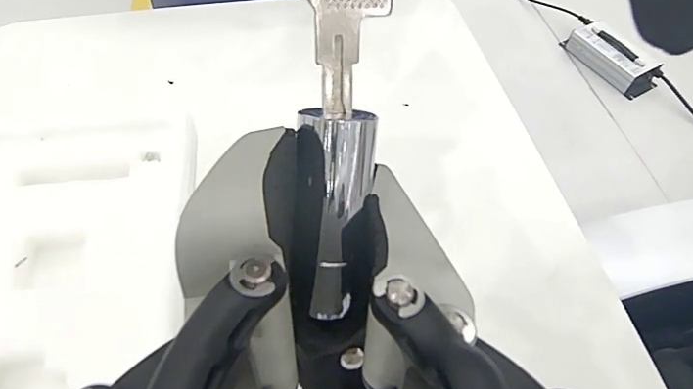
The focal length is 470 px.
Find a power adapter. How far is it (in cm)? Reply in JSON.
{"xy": [589, 46], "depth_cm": 145.8}
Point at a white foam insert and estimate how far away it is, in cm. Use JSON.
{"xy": [41, 282], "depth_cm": 34.0}
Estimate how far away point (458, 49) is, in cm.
55.6
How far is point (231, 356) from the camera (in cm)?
7.7
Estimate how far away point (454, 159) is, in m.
0.456
